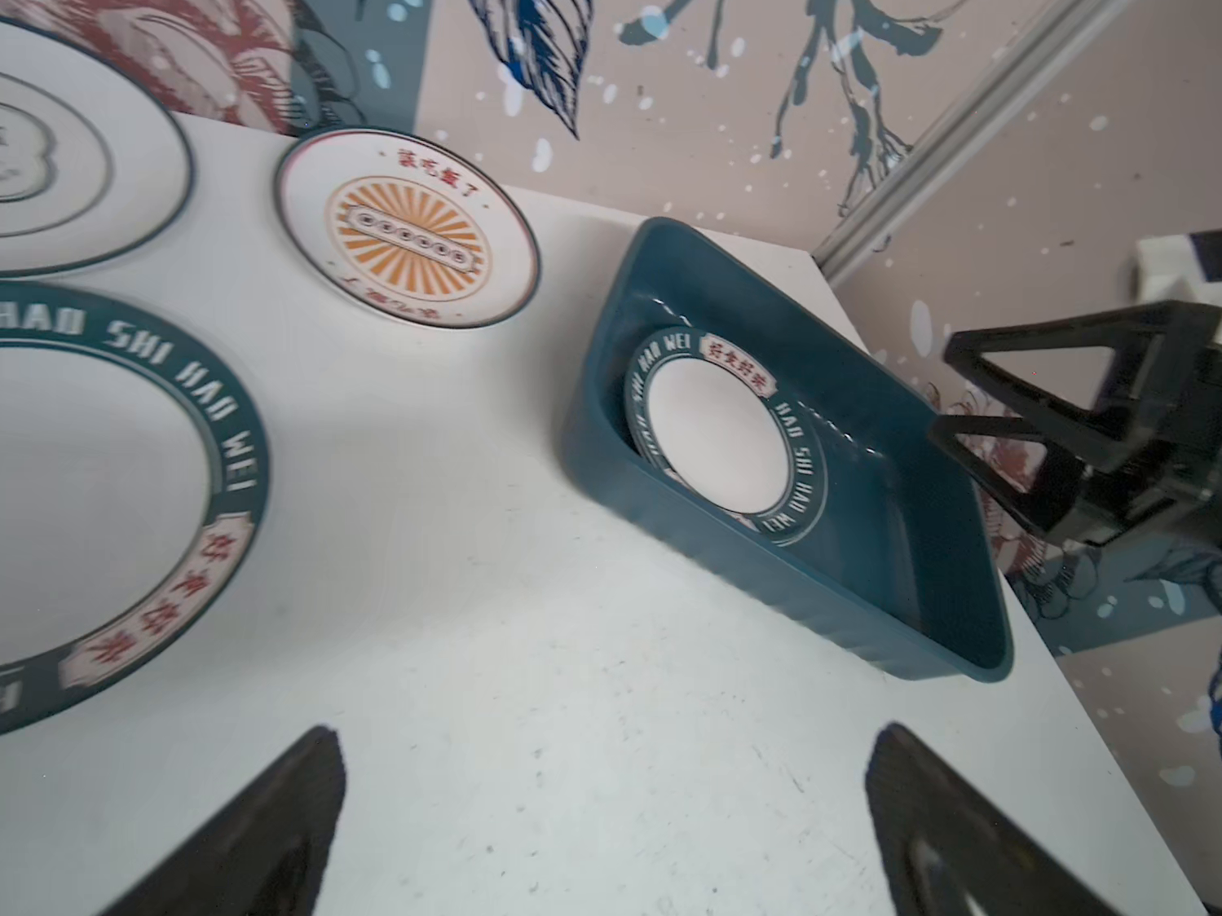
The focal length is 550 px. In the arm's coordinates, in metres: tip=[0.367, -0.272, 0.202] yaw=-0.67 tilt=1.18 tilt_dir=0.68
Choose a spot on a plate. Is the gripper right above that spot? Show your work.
Plate: pixel (48, 447)
Going straight down, the gripper lands at: (378, 837)
Offset right in the picture ≈ -0.166 m
Offset up in the picture ≈ 0.125 m
Picture right, in the arm's axes = (cos(yaw), sin(yaw)) = (cos(-0.67), sin(-0.67)) = (0.784, -0.621)
Picture up, in the arm's axes = (-sin(yaw), cos(yaw)) = (0.621, 0.784)
Move = offset right × picture right + offset up × picture up = -0.166 × (0.784, -0.621) + 0.125 × (0.621, 0.784) = (-0.053, 0.201) m
Goal = tip + move = (0.367, -0.272) + (-0.053, 0.201) = (0.314, -0.071) m
Distance to move = √((-0.053)² + 0.201²) = 0.208 m
Lined up (within 0.02 m)? 0.208 ≥ 0.02, so no
